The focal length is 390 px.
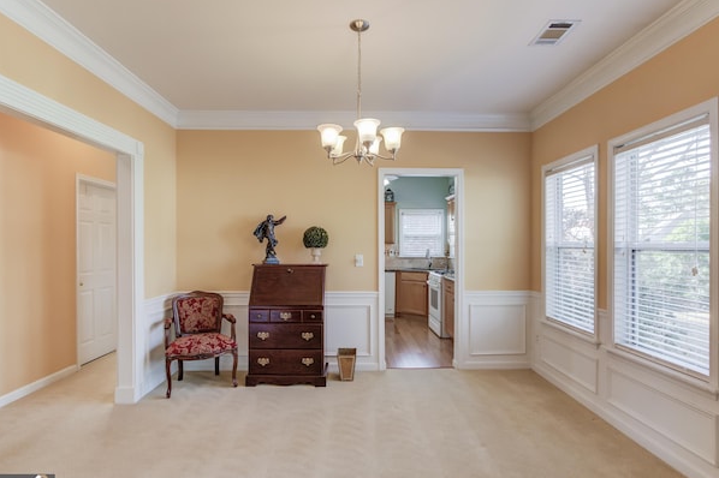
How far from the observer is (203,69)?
312cm

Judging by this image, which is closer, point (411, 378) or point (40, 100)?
point (40, 100)

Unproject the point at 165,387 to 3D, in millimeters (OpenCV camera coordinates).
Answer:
(-1810, 1386, 3674)

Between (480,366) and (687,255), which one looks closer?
(687,255)

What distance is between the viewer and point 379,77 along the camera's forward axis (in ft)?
10.7

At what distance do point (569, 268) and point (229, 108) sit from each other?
11.9 feet

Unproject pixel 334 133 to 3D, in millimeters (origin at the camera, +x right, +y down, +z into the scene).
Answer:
(-151, -646, 2432)

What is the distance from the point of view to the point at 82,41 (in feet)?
8.80

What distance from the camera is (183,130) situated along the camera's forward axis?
13.7ft

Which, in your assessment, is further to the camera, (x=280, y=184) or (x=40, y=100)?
(x=280, y=184)

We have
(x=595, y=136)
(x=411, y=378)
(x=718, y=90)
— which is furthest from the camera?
(x=411, y=378)

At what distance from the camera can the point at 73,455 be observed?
2481mm

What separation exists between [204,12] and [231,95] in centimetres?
134

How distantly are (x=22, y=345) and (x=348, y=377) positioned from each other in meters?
2.91

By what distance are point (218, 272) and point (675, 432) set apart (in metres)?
3.96

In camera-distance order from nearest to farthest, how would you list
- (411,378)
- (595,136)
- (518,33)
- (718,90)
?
(718,90) → (518,33) → (595,136) → (411,378)

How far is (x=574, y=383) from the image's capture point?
11.2ft

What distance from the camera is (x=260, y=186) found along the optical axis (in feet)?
13.8

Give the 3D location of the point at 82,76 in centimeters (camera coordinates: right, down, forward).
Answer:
(-194, -114, 279)

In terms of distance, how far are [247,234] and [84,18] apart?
2.23m

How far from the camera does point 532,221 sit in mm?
4239

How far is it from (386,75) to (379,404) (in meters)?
2.72

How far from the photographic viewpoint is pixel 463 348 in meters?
4.23
